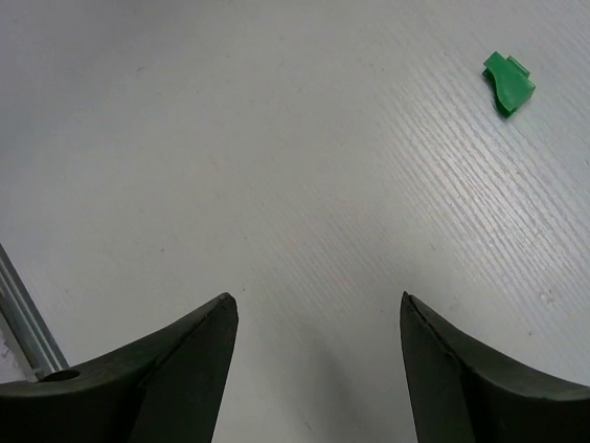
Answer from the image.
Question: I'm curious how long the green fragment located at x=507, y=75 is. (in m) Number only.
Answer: 0.034

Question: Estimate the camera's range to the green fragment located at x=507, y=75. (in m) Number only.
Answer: 0.235

